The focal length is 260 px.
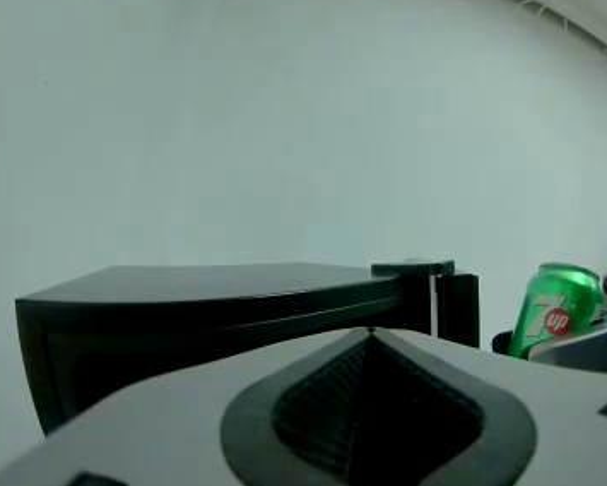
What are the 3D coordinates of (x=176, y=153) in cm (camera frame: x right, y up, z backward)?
(-50.2, 32.8, -95.3)

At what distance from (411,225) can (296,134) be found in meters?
0.602

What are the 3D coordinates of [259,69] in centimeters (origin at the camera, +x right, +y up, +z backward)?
(-21.8, 71.4, -95.3)

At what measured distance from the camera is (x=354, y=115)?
0.975 m

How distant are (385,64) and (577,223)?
1.475 metres

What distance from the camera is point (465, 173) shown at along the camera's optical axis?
995mm

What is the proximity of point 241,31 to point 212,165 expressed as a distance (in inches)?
24.75

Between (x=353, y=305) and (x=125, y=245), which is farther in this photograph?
(x=125, y=245)

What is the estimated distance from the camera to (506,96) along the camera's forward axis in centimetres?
96.6

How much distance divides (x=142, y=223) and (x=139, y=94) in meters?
0.450

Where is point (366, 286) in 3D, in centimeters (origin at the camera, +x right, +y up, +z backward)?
(5.9, -4.3, -24.4)

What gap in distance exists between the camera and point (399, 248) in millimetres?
1012

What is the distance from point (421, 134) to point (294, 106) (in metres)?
0.565

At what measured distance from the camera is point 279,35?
945 millimetres

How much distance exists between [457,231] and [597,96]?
1.809 meters

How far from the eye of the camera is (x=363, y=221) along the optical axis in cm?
100.1

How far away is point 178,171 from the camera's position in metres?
0.970

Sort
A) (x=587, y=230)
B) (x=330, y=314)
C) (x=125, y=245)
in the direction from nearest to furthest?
(x=330, y=314) → (x=125, y=245) → (x=587, y=230)

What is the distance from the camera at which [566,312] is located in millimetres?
129

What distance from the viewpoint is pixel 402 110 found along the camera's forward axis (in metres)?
0.975

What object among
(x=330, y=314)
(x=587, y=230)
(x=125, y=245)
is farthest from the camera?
(x=587, y=230)

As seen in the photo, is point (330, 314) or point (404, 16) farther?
point (404, 16)

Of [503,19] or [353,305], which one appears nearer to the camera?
[353,305]
